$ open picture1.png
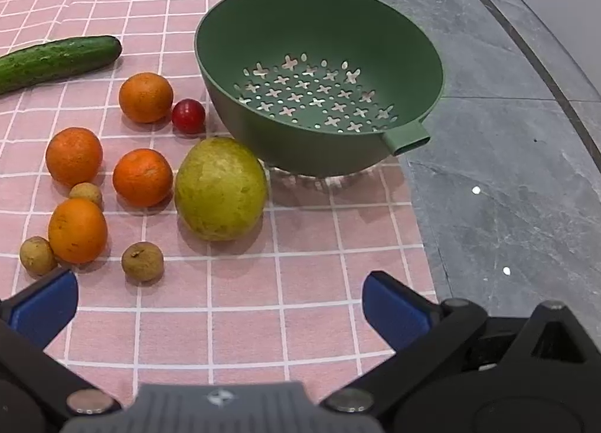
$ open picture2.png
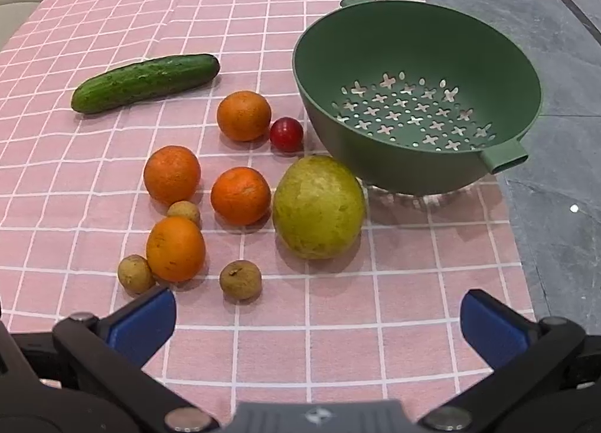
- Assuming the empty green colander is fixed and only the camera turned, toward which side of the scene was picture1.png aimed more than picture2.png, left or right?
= right
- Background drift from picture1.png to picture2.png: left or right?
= right
